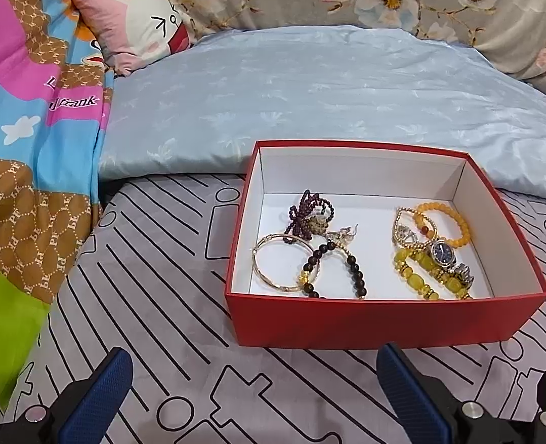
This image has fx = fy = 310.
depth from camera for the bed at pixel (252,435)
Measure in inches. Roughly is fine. 6 in.
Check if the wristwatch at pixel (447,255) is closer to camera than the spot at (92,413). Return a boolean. False
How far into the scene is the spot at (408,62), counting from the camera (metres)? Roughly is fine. 0.69 m.
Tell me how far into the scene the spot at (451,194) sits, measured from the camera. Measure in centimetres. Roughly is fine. 32 cm.
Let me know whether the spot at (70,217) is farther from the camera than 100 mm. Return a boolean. True
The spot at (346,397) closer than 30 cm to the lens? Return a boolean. True
